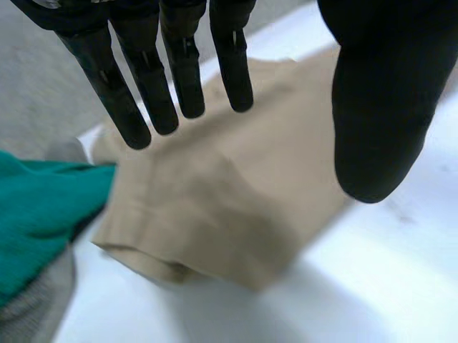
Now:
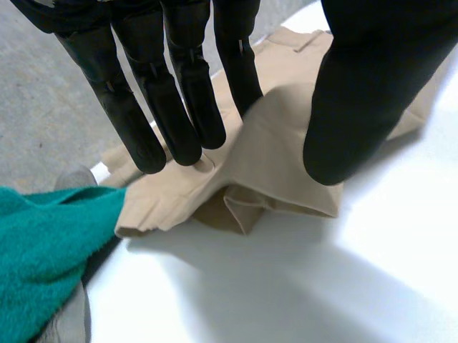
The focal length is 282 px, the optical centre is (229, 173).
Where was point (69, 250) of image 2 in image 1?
[62, 214]
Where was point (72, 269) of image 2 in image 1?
[63, 230]
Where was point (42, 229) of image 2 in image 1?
[39, 193]
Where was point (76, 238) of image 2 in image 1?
[68, 204]
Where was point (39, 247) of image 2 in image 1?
[37, 209]
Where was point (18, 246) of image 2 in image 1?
[20, 207]
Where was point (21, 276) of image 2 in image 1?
[23, 231]
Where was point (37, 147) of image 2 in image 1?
[28, 110]
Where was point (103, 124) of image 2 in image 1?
[94, 96]
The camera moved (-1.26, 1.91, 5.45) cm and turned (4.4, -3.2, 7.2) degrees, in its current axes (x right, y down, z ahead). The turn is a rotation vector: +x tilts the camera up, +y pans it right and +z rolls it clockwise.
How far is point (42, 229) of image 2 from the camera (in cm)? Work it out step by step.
In image 1: (39, 193)
Lens distortion: small
Corrected for the turn = (39, 193) rotated by (-4.4, 3.2, -7.2) degrees = (64, 236)
Shift in x = 64 - 42 = 22 px
Pixels from centre = 64 - 229 = -165 px
Depth = (focal length * move right - pixels from centre * move ahead) / shift = (282 * (-1.26) - (-165) * 5.45) / 22 = (-355.32 - (-899.25)) / 22 = 543.93 / 22 = 24.7 cm
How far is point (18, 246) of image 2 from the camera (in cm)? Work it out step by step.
In image 1: (20, 207)
Lens distortion: small
Corrected for the turn = (20, 207) rotated by (-4.4, 3.2, -7.2) degrees = (47, 252)
Shift in x = 47 - 18 = 29 px
Pixels from centre = 47 - 229 = -182 px
Depth = (focal length * move right - pixels from centre * move ahead) / shift = (282 * (-1.26) - (-182) * 5.45) / 29 = (-355.32 - (-991.9)) / 29 = 636.58 / 29 = 22.0 cm
